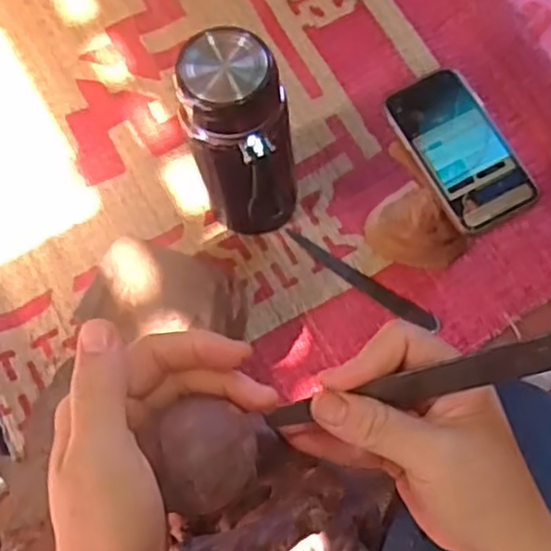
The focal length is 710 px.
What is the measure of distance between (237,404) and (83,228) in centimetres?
54.4

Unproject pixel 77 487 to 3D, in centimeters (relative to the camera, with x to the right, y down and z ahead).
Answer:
(-7.4, 8.0, 27.0)

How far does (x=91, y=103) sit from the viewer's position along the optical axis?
87.7 centimetres

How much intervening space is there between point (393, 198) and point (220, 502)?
1.712 ft

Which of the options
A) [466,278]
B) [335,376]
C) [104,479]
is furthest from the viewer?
[466,278]

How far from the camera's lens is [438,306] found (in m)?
0.745

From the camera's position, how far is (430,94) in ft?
2.060

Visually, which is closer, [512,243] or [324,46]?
[512,243]

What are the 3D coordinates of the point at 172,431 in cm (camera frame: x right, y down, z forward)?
(-4.2, 6.5, 29.3)

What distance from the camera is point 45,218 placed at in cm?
81.8

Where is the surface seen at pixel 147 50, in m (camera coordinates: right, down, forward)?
(-0.147, -0.260, 0.898)

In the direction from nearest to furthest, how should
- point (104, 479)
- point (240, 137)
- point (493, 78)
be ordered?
point (104, 479) < point (240, 137) < point (493, 78)

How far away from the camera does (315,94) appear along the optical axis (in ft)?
2.839

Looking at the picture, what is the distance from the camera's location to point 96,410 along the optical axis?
279 mm

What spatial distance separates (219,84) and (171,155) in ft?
0.736

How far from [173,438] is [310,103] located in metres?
0.627

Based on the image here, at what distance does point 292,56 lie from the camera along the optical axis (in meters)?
0.884

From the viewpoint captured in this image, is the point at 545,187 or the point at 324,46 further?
the point at 324,46

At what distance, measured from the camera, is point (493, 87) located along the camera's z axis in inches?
32.83

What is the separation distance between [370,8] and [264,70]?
1.053 ft

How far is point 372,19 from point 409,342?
667 mm

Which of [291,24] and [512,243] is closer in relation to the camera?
[512,243]

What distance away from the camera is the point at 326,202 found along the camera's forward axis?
0.804 metres
